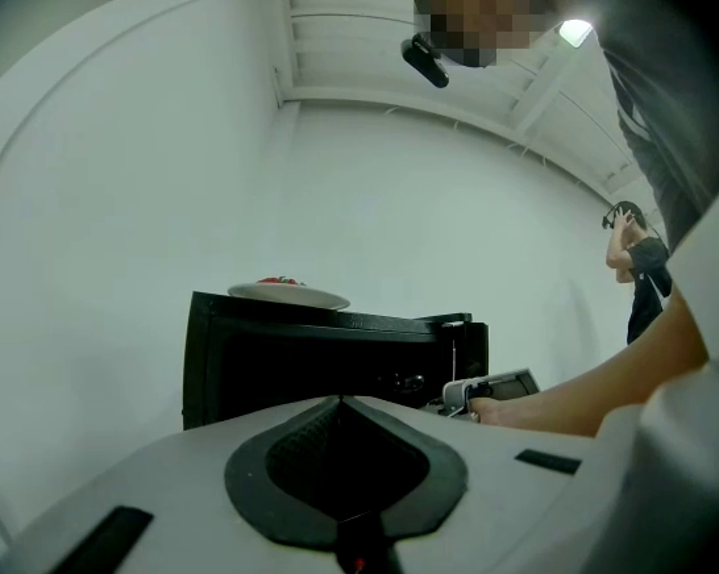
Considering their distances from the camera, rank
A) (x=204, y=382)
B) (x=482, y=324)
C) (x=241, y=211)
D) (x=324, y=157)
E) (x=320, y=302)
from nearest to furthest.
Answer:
(x=204, y=382), (x=320, y=302), (x=482, y=324), (x=241, y=211), (x=324, y=157)

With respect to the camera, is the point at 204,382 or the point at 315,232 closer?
the point at 204,382

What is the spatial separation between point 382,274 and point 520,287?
982mm

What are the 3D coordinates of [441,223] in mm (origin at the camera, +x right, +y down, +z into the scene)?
(506, -393, 1166)

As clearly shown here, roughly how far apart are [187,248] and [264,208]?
0.54m

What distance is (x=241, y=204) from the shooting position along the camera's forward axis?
0.88 m

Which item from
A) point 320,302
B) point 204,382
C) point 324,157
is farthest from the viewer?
point 324,157

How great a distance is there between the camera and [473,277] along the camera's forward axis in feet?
3.69

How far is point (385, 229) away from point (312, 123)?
102.9cm

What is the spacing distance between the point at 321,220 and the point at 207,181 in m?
0.60

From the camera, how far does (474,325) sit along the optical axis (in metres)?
0.30

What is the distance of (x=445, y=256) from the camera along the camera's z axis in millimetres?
1123

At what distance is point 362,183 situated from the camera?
3.773 feet

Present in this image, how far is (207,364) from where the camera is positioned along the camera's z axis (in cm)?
14.1

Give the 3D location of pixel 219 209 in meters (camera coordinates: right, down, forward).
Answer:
(-0.586, -0.339, 0.699)

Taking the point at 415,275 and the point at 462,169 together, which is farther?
the point at 462,169

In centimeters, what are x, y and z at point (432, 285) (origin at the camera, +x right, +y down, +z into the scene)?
(40.3, -1.3, 107.3)

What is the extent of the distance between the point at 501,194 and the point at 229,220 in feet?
5.95

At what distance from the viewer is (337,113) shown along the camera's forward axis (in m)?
1.28

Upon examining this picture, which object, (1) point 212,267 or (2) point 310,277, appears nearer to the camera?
(1) point 212,267

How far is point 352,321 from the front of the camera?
237 mm

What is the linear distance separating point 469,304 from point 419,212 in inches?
24.24

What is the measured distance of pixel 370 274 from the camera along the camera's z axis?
1034 millimetres
